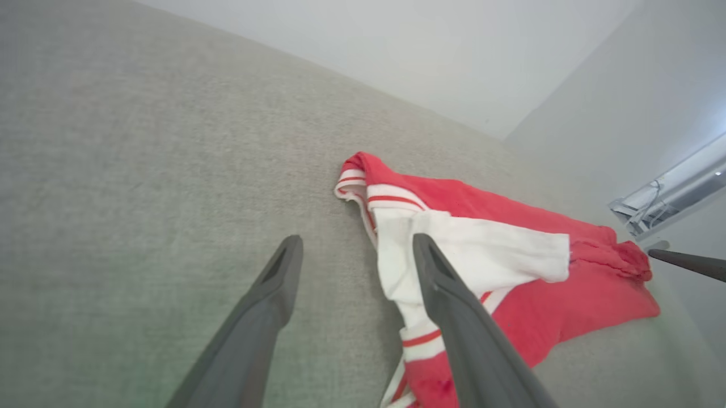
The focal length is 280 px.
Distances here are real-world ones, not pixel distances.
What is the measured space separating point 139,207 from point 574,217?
50.9cm

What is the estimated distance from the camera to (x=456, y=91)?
645mm

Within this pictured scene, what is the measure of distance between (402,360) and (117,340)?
0.457 feet

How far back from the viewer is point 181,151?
6.72 inches

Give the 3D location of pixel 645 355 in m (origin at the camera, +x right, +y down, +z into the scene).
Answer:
(0.330, 0.162, 0.303)

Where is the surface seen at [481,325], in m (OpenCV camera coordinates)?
(0.029, 0.027, 0.068)

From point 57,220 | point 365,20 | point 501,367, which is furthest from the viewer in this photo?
point 365,20

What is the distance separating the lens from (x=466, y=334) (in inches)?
2.68

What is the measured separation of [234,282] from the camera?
0.142m

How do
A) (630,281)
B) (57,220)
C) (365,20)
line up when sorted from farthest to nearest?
(365,20) → (630,281) → (57,220)

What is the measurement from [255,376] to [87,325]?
9.8 cm

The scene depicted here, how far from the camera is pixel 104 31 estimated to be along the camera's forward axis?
0.209 metres

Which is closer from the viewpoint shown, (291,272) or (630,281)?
(291,272)

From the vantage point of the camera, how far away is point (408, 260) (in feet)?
0.535

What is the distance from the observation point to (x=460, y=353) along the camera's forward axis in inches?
2.68

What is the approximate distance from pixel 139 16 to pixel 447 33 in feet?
1.672

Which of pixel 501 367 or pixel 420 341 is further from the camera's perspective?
pixel 420 341

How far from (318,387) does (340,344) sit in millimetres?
23

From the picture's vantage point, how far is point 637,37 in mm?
604

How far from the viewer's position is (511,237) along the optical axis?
0.185m

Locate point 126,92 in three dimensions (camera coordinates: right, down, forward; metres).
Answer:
(-0.159, -0.084, 0.180)

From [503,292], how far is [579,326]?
4.13 inches

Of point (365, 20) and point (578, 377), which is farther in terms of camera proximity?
point (365, 20)
